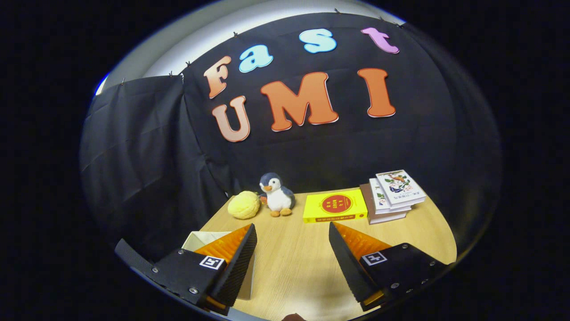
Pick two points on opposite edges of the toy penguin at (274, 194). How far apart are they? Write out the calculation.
True size ≈ 11.5 cm
Edge pixels: (266, 198), (289, 189)
Size in the image = √((289 - 266)² + (198 - 189)²) = 25 px
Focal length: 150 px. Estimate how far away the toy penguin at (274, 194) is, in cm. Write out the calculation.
Depth = focal length × true size / size in the image = 150 × 11.5 / 25 = 69.0 cm
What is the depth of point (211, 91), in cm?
82.7
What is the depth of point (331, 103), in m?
0.642
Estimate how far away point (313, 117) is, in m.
0.703
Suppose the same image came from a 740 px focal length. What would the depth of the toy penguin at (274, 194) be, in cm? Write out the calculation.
Depth = focal length × true size / size in the image = 740 × 11.5 / 25 = 340.4 cm
